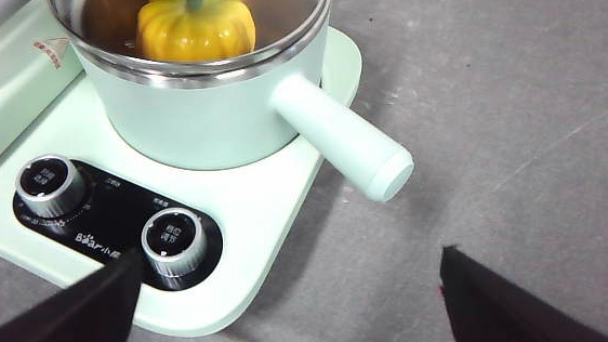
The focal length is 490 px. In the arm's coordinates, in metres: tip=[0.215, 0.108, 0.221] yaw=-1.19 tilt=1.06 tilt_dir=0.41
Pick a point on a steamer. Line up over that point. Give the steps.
Steamer: pixel (206, 117)
Where the gripper would land: below the image
Offset right in the image ≈ -0.051 m
Offset up in the image ≈ 0.127 m
Image right, in the arm's axes = (cos(yaw), sin(yaw)) = (cos(-1.19), sin(-1.19)) = (0.372, -0.928)
Image up, in the arm's axes = (-sin(yaw), cos(yaw)) = (0.928, 0.372)
Move = offset right · image right + offset up · image up = -0.051 · (0.372, -0.928) + 0.127 · (0.928, 0.372) = (0.099, 0.095) m
Target = tip + move = (0.215, 0.108) + (0.099, 0.095) = (0.314, 0.203) m
Length of the move = √(0.099² + 0.095²) = 0.137 m
Lined up before moving (within 0.02 m)? 0.137 ≥ 0.02, so no
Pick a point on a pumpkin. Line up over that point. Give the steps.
Pumpkin: pixel (197, 25)
Where the gripper would land: below the image
Offset right in the image ≈ -0.065 m
Offset up in the image ≈ 0.208 m
Image right, in the arm's axes = (cos(yaw), sin(yaw)) = (cos(-1.19), sin(-1.19)) = (0.372, -0.928)
Image up, in the arm's axes = (-sin(yaw), cos(yaw)) = (0.928, 0.372)
Move = offset right · image right + offset up · image up = -0.065 · (0.372, -0.928) + 0.208 · (0.928, 0.372) = (0.169, 0.138) m
Target = tip + move = (0.215, 0.108) + (0.169, 0.138) = (0.384, 0.246) m
Length of the move = √(0.169² + 0.138²) = 0.218 m
Lined up before moving (within 0.02 m)? 0.218 ≥ 0.02, so no
